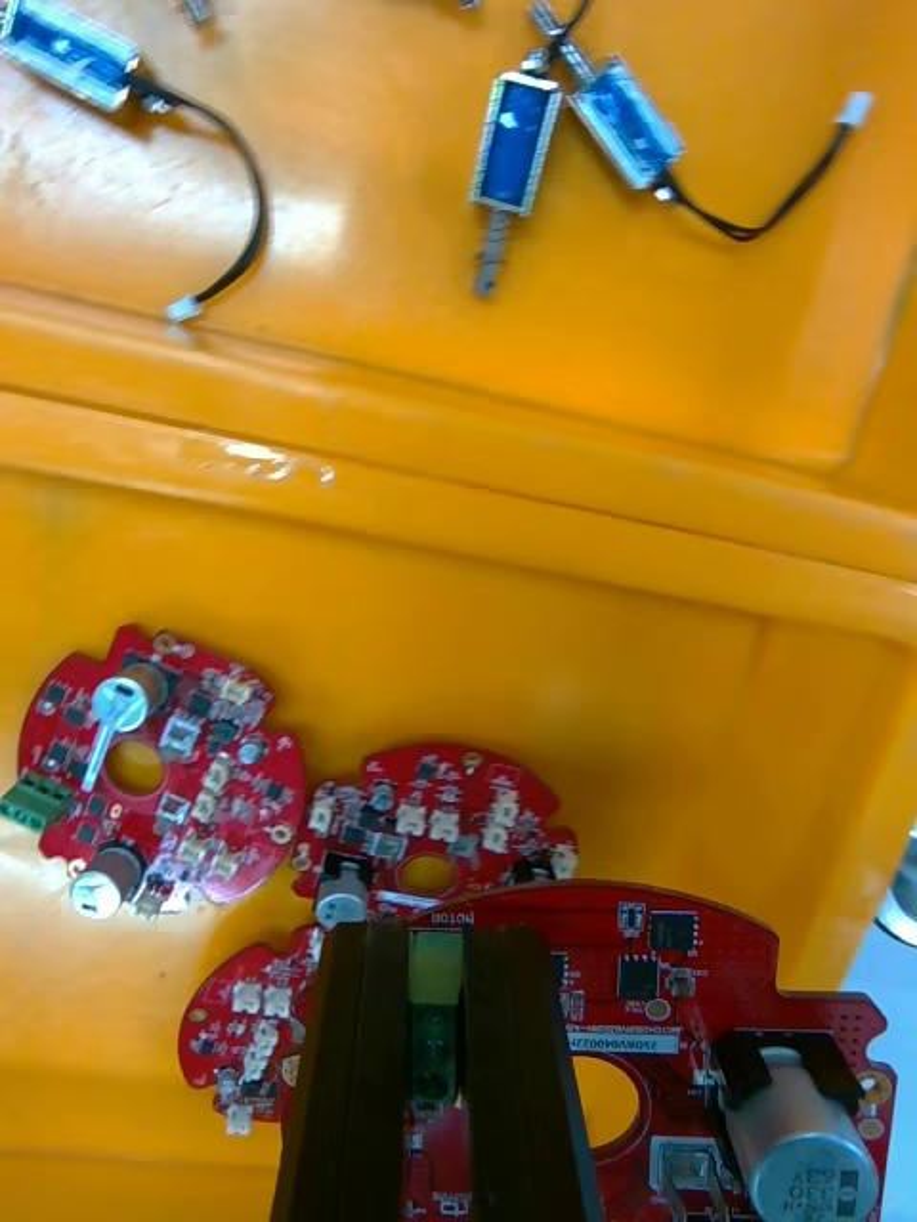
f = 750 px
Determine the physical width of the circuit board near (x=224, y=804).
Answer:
Around 3.6 inches, I'd say.
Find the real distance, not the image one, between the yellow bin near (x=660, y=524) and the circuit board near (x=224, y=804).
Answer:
Somewhere around 6.2 inches.
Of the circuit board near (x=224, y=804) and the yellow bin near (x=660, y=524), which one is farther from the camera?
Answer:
I think the circuit board.
